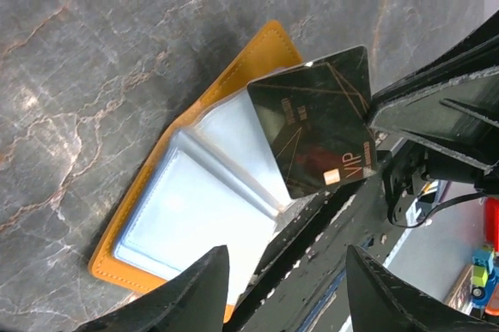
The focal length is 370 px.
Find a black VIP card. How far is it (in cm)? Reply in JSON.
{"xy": [309, 99], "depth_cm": 16.9}
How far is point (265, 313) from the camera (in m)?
0.280
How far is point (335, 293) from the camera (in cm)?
34.6
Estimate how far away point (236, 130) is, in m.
0.197
